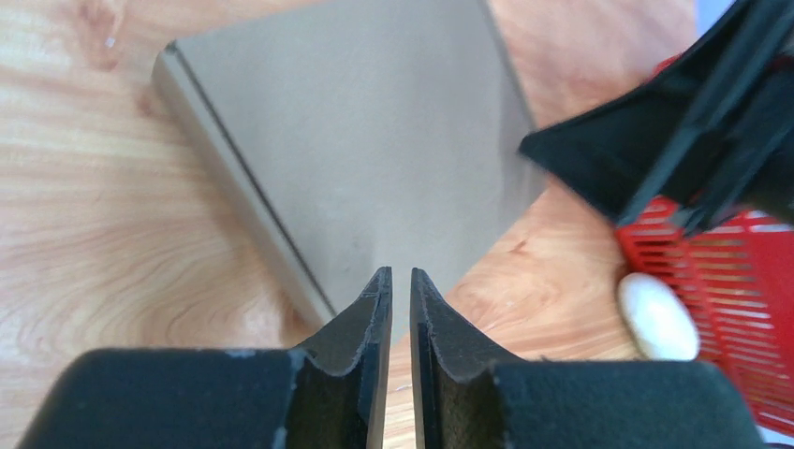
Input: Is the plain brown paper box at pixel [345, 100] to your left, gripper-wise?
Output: yes
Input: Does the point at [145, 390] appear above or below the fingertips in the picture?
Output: below
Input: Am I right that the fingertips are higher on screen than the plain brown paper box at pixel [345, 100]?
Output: no
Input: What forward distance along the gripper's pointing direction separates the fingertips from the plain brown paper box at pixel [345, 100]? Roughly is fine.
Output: 8 cm
